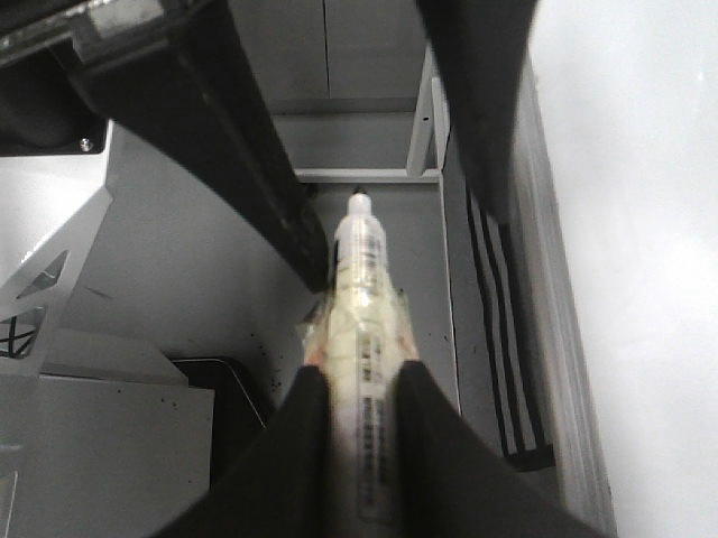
please estimate depth for pixel (128, 287)
Roughly is fine. 115 centimeters.
please estimate depth for pixel (167, 139)
Roughly is fine. 10 centimeters.
please estimate depth for pixel (313, 183)
Roughly is fine. 124 centimeters.
please estimate depth for pixel (613, 521)
Roughly is fine. 22 centimeters.
please estimate depth for pixel (675, 287)
Roughly is fine. 22 centimeters.
please estimate depth for pixel (323, 42)
Roughly is fine. 115 centimeters.
